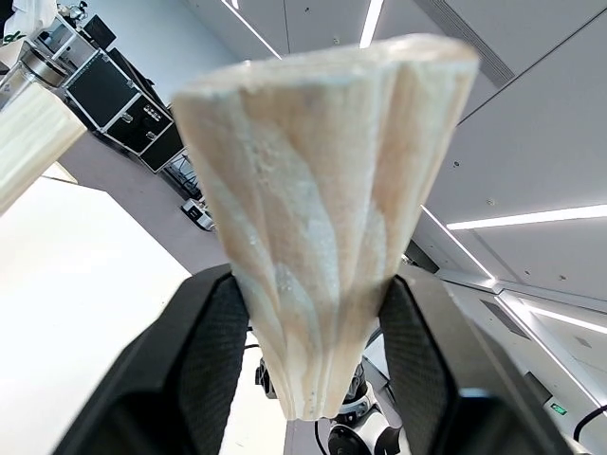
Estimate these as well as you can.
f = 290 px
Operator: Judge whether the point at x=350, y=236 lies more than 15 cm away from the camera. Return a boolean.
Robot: False
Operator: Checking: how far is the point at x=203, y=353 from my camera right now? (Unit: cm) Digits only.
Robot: 6.2
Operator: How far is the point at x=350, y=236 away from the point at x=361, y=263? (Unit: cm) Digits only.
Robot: 0.9
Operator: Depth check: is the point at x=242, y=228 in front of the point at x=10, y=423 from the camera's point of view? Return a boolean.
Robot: True
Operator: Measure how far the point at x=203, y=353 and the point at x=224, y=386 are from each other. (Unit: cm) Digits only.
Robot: 1.6
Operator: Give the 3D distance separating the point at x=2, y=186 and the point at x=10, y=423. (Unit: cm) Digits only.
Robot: 19.7
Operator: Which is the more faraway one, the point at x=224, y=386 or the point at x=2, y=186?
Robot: point at x=2, y=186
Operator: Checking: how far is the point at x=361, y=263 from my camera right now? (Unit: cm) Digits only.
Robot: 7.1
